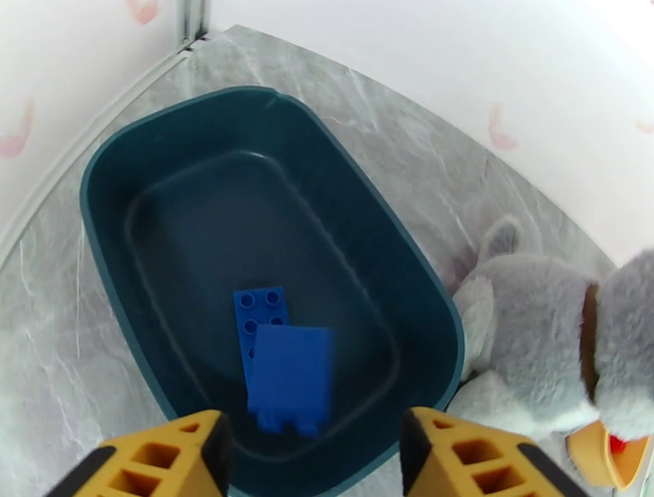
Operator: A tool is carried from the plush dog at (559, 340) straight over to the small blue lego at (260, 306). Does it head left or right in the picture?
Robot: Left.
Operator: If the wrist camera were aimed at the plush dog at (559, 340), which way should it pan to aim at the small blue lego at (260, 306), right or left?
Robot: Left.
